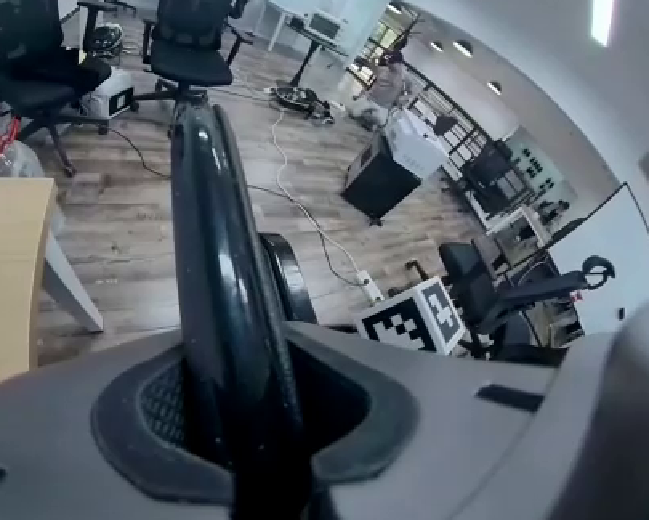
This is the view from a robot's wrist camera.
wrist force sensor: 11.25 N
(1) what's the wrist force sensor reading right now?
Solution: the wrist force sensor reads 11.25 N.
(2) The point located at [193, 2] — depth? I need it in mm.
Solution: 808 millimetres.
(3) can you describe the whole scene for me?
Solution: it's a bright indoor workspace seen at a tilt, with a black and grey device filling the foreground. black office chairs, loose cables and a white box with black-and-white square markers sit on the wood-look floor. farther back there's a person crouching or sitting low, a black and white cabinet-like box, and a whiteboard off to the right.
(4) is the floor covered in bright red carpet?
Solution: no, the floor has a wood-look finish.
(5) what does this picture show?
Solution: a tilted view of an office or lab space with black office chairs, cables across a wood-look floor, and a large black and grey part of the gripper up close.
